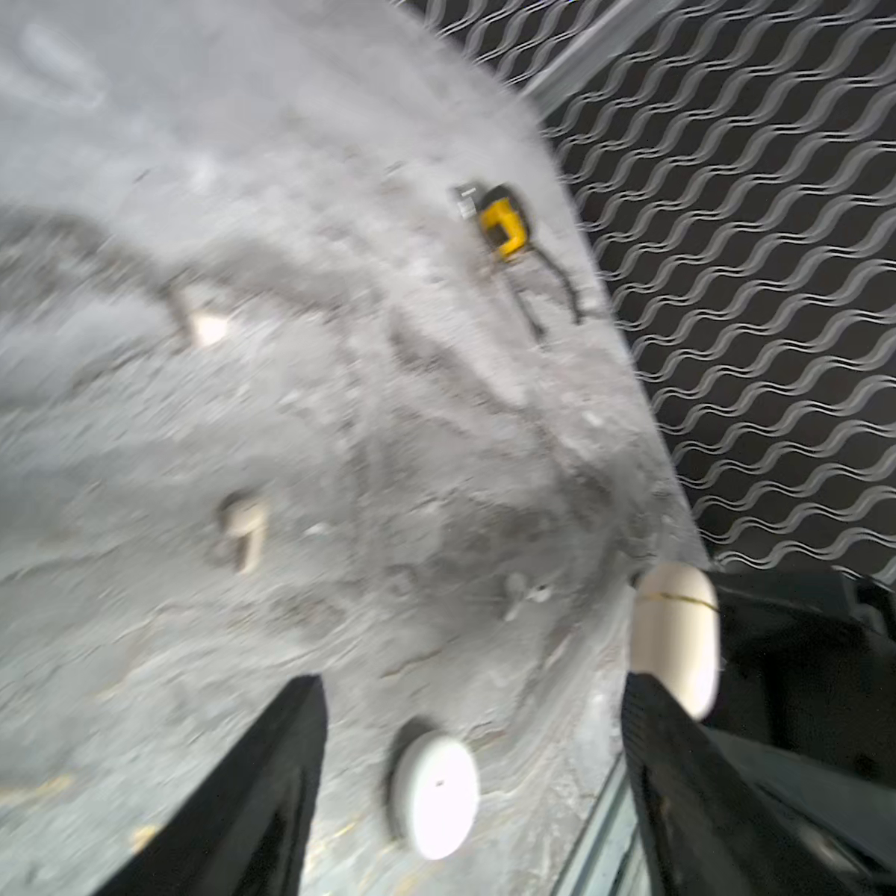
1. For alignment with the held cream case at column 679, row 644, what lateral step should the arm take (cm)? Number only. Positive means left.
-5.9
2. What's the along-axis gap between the gripper tips and the held cream case (cm)? Number only.
4.2
